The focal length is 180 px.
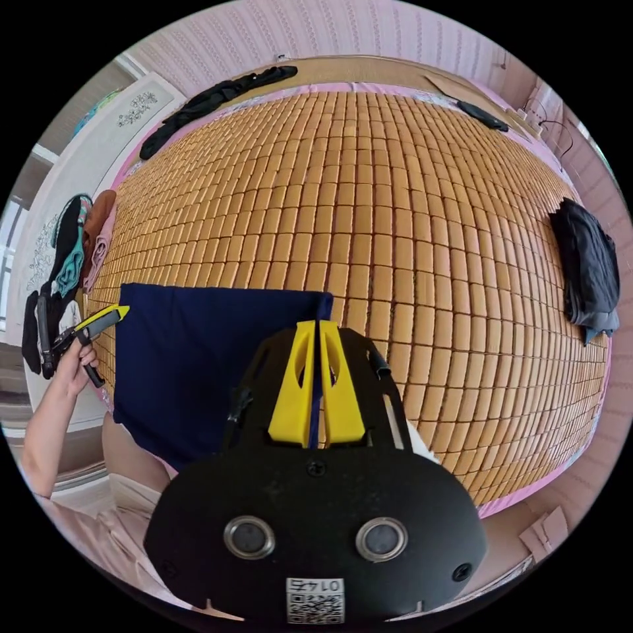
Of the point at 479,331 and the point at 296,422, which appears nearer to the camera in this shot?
the point at 296,422

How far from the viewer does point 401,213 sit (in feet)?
0.658

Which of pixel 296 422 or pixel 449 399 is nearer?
pixel 296 422

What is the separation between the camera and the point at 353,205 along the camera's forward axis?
8.46 inches

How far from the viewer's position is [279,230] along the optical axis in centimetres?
23.2

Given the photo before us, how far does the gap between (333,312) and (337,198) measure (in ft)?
0.525

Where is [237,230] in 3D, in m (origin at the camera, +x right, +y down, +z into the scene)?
(-0.122, -0.140, 0.244)

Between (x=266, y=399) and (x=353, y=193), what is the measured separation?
26.3 centimetres

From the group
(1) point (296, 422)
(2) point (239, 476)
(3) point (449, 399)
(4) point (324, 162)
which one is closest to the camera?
(2) point (239, 476)

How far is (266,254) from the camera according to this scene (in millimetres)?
232

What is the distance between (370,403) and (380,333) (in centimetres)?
13.5

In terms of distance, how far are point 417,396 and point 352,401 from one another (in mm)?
155

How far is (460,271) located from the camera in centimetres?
18.4

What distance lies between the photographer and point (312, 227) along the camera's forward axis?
223mm

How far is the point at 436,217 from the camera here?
19.3cm

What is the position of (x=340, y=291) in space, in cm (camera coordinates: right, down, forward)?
(2.6, -3.6, 20.6)

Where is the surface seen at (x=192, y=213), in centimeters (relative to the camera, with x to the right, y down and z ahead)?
(-23.8, -20.7, 26.7)

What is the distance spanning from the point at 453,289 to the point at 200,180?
49.8 cm

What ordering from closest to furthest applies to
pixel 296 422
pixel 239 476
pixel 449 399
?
pixel 239 476, pixel 296 422, pixel 449 399

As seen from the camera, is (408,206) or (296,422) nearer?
(296,422)

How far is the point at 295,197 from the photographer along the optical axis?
23.1 cm

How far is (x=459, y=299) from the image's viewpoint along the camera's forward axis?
0.592 feet
